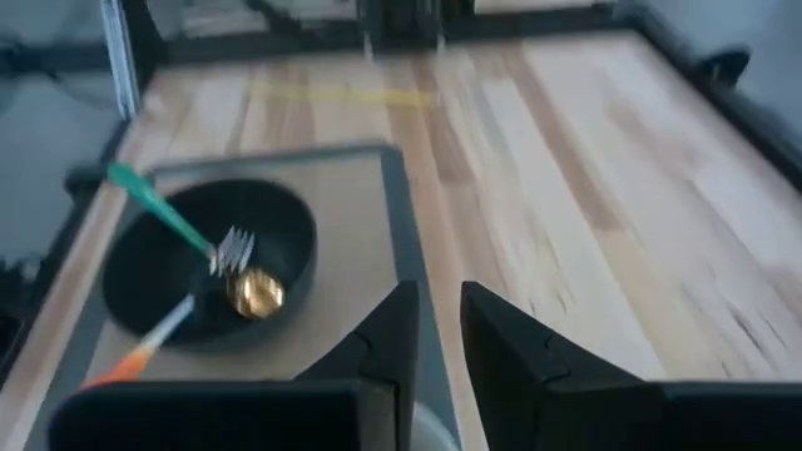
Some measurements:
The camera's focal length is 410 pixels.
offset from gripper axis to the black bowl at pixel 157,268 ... 20.1 centimeters left, 8.3 centimeters down
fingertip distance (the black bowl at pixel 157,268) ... 28.5 centimeters
